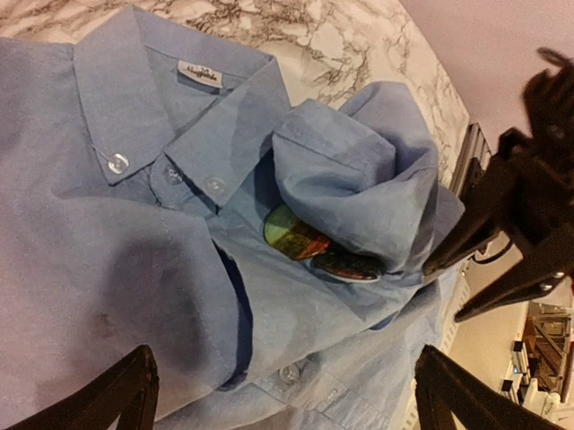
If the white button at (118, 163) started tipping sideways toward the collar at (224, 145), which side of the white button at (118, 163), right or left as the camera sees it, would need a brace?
right
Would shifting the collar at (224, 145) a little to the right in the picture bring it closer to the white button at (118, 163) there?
no
